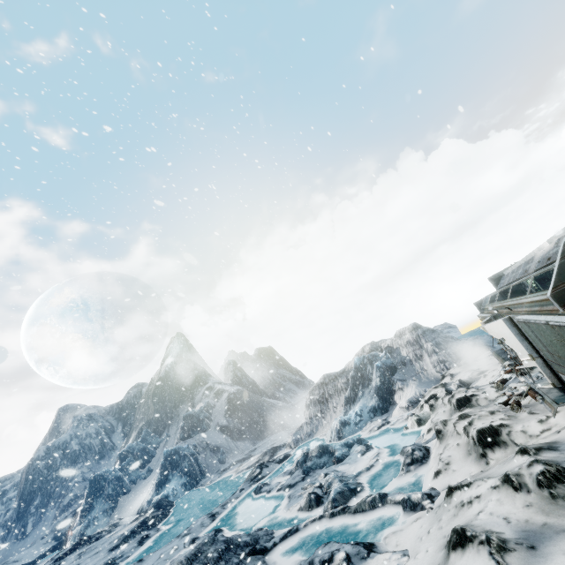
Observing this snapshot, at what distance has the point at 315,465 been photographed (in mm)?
18297

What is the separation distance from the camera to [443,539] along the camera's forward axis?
261 inches

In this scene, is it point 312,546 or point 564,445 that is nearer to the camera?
point 564,445

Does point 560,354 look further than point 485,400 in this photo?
No

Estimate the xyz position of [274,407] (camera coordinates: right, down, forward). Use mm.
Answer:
(-1663, 24776, 56031)

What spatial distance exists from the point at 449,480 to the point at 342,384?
23825 millimetres

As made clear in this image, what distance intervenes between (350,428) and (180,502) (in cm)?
2525

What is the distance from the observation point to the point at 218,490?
29.8 metres

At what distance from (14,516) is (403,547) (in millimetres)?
104143

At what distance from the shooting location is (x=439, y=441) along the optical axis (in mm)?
12438

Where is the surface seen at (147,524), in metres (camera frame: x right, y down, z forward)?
(-12.58, 22.65, 26.41)

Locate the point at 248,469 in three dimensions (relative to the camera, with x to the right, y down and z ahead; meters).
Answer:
(-3.75, 20.61, 31.19)

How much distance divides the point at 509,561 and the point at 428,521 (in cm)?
377

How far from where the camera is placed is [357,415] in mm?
24547

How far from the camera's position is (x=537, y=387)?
34.2 feet

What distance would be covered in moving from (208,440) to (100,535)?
17.3 meters

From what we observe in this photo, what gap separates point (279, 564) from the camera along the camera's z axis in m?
10.2

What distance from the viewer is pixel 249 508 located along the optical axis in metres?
19.1

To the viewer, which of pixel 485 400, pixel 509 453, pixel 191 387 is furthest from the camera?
pixel 191 387

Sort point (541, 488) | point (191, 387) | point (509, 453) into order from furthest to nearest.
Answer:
1. point (191, 387)
2. point (509, 453)
3. point (541, 488)

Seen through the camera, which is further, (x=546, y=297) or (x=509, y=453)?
(x=509, y=453)

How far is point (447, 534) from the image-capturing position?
667 cm

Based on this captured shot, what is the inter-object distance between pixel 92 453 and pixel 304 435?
263 ft
